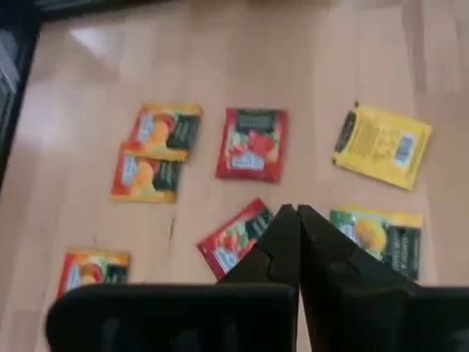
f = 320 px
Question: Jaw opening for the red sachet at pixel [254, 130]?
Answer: 6.4 centimetres

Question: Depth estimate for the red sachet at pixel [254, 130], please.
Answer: 32.0 centimetres

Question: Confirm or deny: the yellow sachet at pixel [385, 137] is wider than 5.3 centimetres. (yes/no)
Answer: yes

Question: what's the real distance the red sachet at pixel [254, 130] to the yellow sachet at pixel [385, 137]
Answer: 12.5 centimetres

